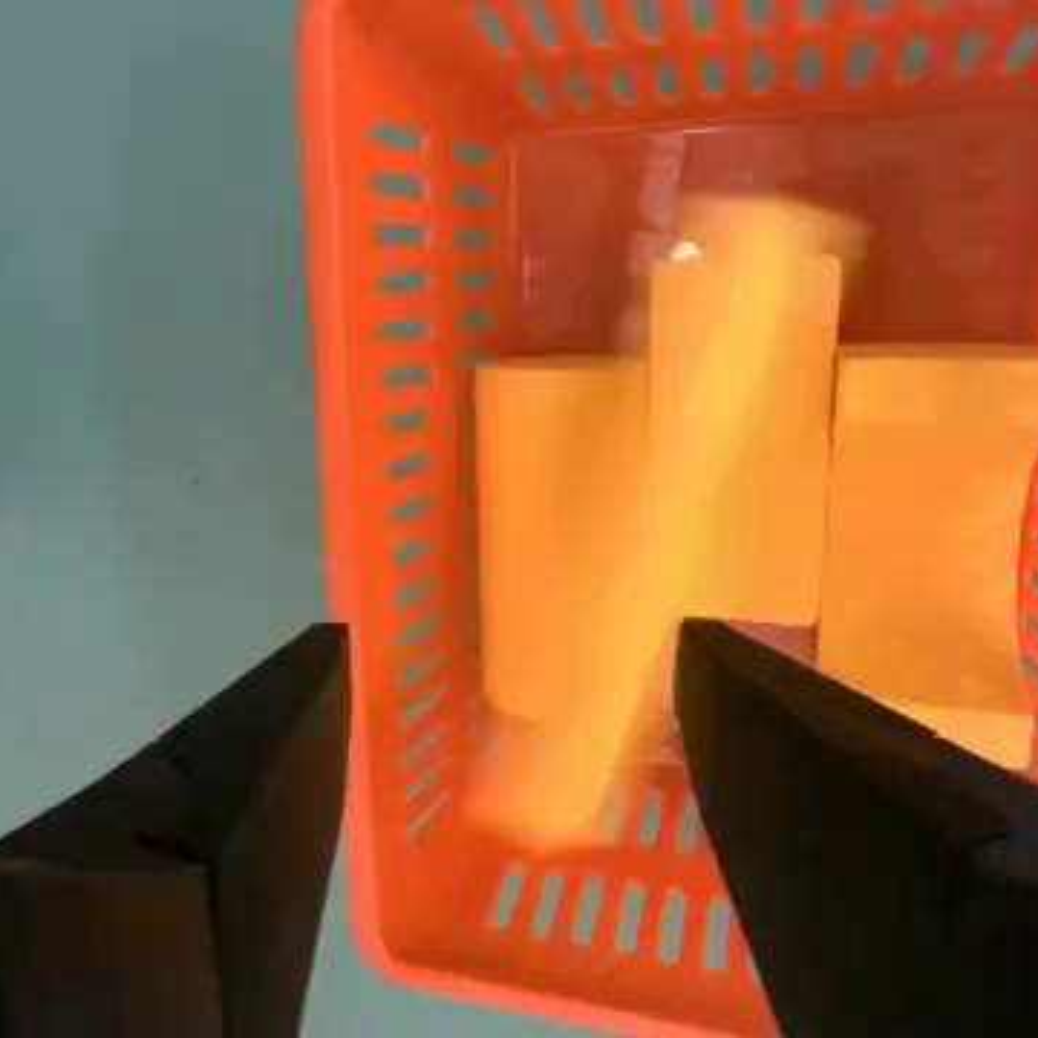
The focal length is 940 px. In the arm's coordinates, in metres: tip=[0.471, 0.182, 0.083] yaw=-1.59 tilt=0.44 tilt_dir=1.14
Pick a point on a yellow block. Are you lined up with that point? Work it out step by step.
Yellow block: pixel (950, 407)
Spot straight below the gripper: (631, 582)
Gap right in the image: about 0.043 m
Gap up in the image: about 0.030 m
Image right, in the arm's axes = (cos(yaw), sin(yaw)) = (cos(-1.59), sin(-1.59)) = (-0.019, -1.000)
Image up, in the arm's axes = (-sin(yaw), cos(yaw)) = (1.000, -0.019)
Move = gap right * image right + gap up * image up = 0.043 * (-0.019, -1.000) + 0.030 * (1.000, -0.019) = (0.029, -0.044) m
Target = tip + move = (0.471, 0.182) + (0.029, -0.044) = (0.500, 0.138) m
Distance to move = sqrt(0.029^2 + (-0.044)^2) = 0.053 m
Lined up (within 0.02 m)? 0.053 >= 0.02, so no
